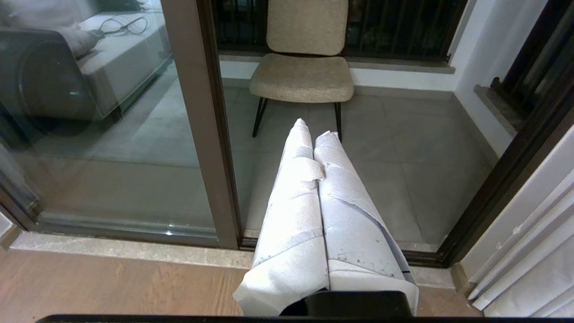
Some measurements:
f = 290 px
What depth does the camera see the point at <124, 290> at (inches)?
48.9 in.
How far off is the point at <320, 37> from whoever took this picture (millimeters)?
2076 mm.
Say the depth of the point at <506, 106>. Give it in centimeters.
184.7 cm.
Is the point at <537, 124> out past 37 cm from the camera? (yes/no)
Yes.
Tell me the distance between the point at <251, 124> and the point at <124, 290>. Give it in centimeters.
132.2 cm.
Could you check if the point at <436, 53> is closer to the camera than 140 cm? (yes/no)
No.
